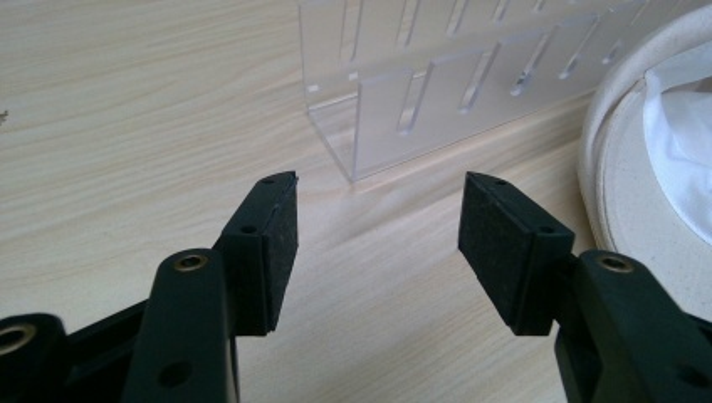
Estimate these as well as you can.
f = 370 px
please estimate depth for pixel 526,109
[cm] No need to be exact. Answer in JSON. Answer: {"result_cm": 23}
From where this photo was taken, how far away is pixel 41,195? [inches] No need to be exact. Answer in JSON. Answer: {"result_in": 7}
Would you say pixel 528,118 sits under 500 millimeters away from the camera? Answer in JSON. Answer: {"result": true}
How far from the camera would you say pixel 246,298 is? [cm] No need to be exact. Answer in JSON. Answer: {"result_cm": 8}
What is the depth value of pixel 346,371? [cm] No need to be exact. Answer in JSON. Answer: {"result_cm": 15}
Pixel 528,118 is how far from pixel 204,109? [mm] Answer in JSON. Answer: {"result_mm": 210}
